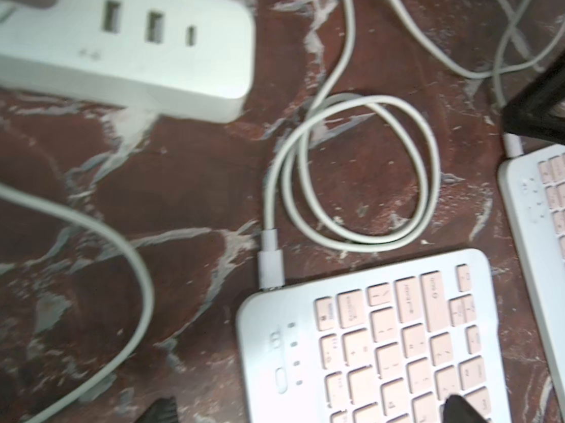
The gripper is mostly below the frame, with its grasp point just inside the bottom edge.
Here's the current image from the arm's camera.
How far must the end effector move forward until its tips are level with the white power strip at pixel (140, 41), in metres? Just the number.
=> 0.076
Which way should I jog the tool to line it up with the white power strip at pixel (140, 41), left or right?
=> left
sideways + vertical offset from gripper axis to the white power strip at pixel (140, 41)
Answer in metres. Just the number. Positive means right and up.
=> -0.060, 0.085
